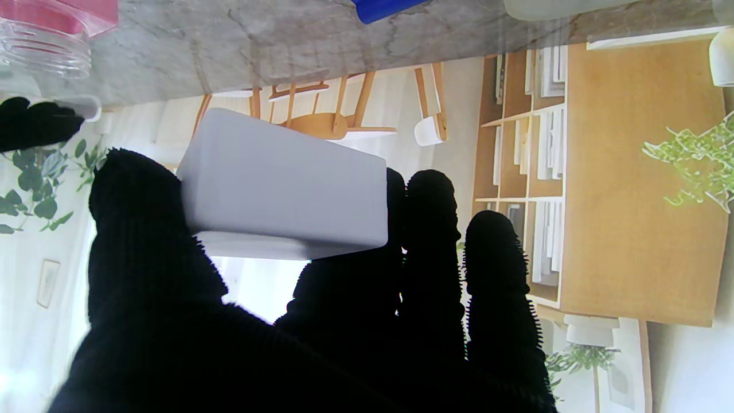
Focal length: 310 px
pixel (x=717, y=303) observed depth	34.3 cm
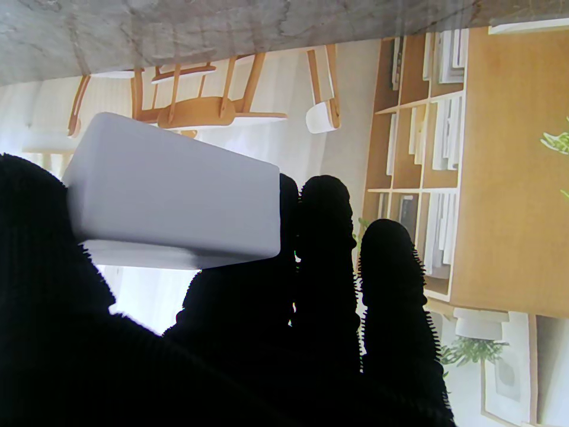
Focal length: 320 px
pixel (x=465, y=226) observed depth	41.8 cm
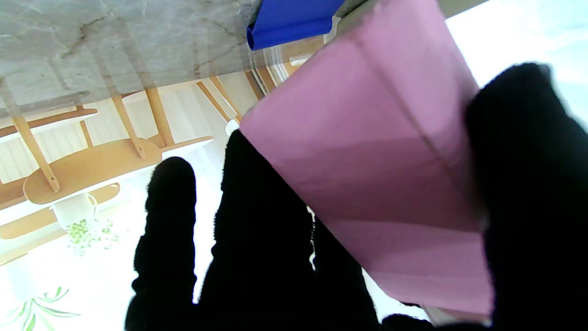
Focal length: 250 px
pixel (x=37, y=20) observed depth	16.1 cm
